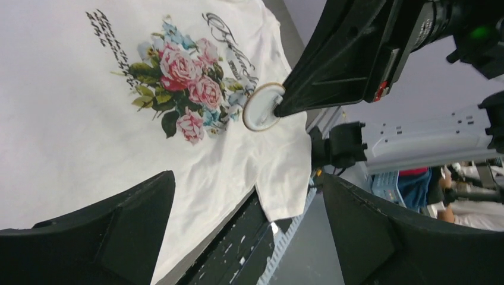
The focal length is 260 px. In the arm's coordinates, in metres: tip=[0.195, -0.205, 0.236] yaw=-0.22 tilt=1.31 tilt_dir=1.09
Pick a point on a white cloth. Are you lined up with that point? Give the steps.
White cloth: pixel (177, 56)
Going straight down, the gripper lands at: (114, 203)
Offset right in the image ≈ 0.057 m
Offset up in the image ≈ 0.237 m
Image right, in the arm's axes = (cos(yaw), sin(yaw)) = (cos(-0.22), sin(-0.22)) = (0.976, -0.218)
Image up, in the arm's axes = (-sin(yaw), cos(yaw)) = (0.218, 0.976)
Move = offset right × image right + offset up × image up = 0.057 × (0.976, -0.218) + 0.237 × (0.218, 0.976) = (0.107, 0.219) m
Target = tip + move = (0.195, -0.205) + (0.107, 0.219) = (0.302, 0.014) m
Distance to move = √(0.107² + 0.219²) = 0.244 m
Lined up (within 0.02 m)? 0.244 ≥ 0.02, so no
